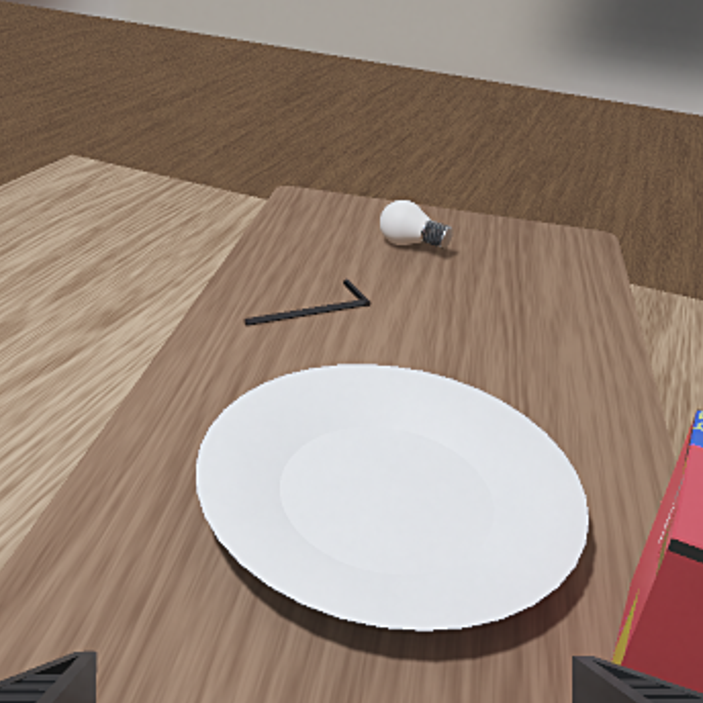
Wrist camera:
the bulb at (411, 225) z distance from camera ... 583 mm.
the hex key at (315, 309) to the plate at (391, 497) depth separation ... 136 mm.
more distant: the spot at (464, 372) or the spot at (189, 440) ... The spot at (464, 372).
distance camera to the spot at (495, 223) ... 656 mm.
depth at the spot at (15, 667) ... 281 mm.
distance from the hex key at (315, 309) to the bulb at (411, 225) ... 120 mm.
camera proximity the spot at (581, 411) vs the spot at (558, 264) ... The spot at (581, 411).
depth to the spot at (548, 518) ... 355 mm.
